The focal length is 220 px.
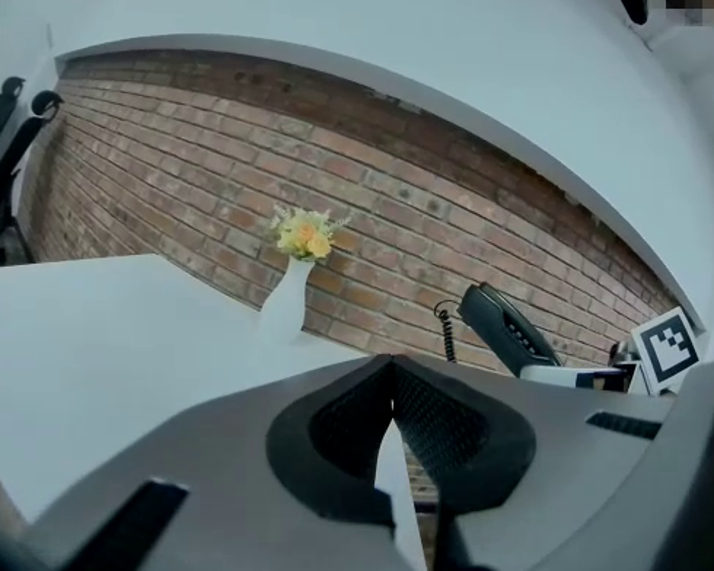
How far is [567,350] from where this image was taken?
0.580 metres

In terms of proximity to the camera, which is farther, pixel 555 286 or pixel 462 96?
pixel 555 286

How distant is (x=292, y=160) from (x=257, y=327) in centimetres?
42.9

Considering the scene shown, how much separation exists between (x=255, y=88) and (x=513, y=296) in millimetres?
993

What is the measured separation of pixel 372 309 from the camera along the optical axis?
579mm

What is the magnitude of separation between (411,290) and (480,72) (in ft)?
1.914

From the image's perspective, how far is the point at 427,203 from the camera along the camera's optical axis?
519 mm

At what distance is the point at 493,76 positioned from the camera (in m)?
0.315

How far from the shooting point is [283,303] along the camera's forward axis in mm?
478

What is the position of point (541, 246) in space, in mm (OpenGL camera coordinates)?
(552, 100, -520)

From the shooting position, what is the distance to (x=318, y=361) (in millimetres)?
508

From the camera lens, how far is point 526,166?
0.472 m

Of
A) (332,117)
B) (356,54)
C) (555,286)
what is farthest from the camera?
(555,286)

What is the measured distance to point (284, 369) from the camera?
0.442 meters

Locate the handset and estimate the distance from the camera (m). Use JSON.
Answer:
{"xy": [504, 325], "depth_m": 0.225}

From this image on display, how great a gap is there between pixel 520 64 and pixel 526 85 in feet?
0.230

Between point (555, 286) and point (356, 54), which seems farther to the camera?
point (555, 286)

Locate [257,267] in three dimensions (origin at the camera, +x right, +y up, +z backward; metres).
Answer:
(-0.267, 0.043, -0.573)
